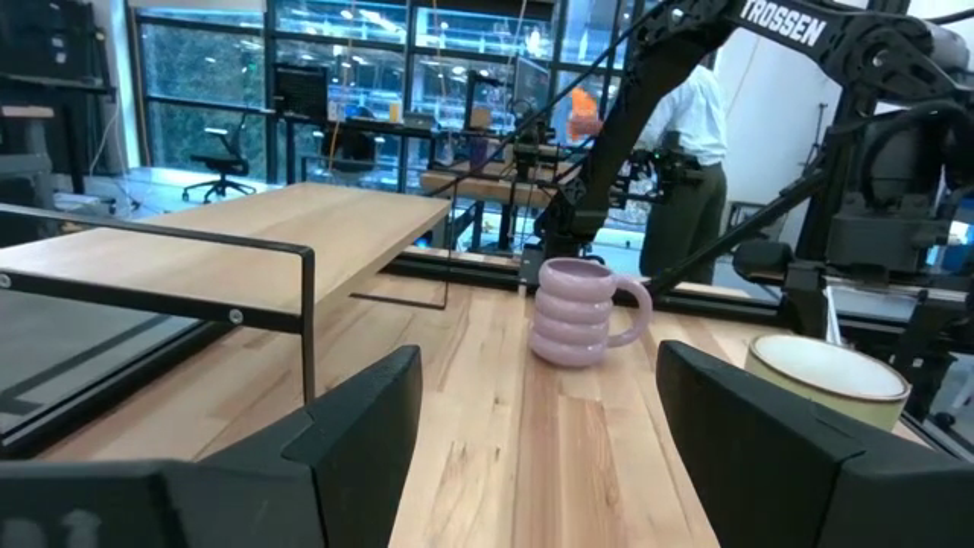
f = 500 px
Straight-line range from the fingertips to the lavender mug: 0.434 metres.
